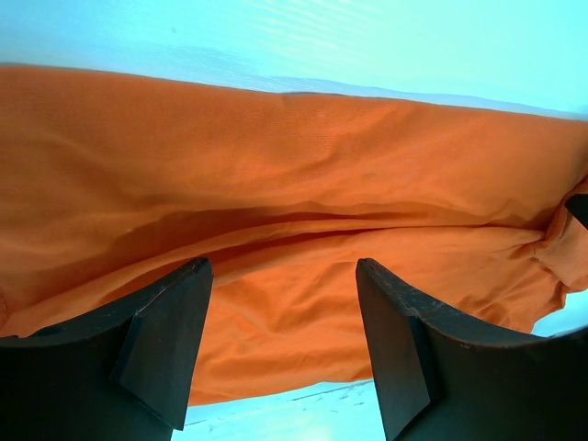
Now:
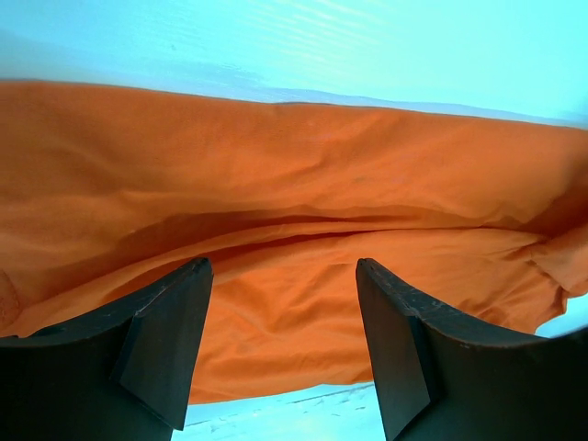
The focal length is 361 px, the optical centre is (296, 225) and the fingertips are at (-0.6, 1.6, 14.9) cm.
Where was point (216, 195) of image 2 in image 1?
[218, 192]
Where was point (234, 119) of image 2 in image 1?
[240, 110]
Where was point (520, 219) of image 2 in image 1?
[525, 216]
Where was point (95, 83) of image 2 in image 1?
[87, 68]
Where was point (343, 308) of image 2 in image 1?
[345, 306]
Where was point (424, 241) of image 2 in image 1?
[431, 239]
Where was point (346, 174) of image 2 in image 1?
[356, 169]
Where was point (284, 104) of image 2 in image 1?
[293, 94]
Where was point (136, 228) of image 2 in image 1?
[133, 227]
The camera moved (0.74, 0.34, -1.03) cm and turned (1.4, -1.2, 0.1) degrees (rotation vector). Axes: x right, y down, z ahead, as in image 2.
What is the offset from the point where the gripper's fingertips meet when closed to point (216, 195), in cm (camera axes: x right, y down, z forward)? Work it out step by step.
In image 1: (218, 192)
Lens distortion: small, but there's too little parallax to triangulate reliably
Estimated depth ≈ 18.0 cm
Right of the camera = (x − centre x) × depth ÷ focal length = (216 − 296) × 18.0 ÷ 361 = -4.0 cm
Down from the camera = (y − centre y) × depth ÷ focal length = (195 − 225) × 18.0 ÷ 361 = -1.5 cm
Offset = (right, down, depth) − fingertips = (-4.0, -1.5, 18.0) − (-0.6, 1.6, 14.9) = (-3.4, -3.1, 3.1) cm
Between the fingers? no
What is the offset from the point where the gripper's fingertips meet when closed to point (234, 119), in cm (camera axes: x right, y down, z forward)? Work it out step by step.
In image 1: (240, 110)
Lens distortion: small
With the camera's turn undone = (240, 110) rotated by (-1.4, 1.2, -0.1) degrees = (248, 120)
Parallax in x = 248 − 234 = 14 px
Pixels from centre = 248 − 296 = -48 px
Depth = (focal length × move right − pixels from centre × move ahead) ÷ parallax = (361 × 0.74 − (-48) × (-1.03)) ÷ 14 = (267.14 − 49.44) ÷ 14 = 217.7 ÷ 14 = 15.5 cm
Right of the camera = (x − centre x) × depth ÷ focal length = (234 − 296) × 15.5 ÷ 361 = -2.7 cm
Down from the camera = (y − centre y) × depth ÷ focal length = (119 − 225) × 15.5 ÷ 361 = -4.6 cm
Offset = (right, down, depth) − fingertips = (-2.7, -4.6, 15.5) − (-0.6, 1.6, 14.9) = (-2.1, -6.2, 0.6) cm
Between the fingers? no
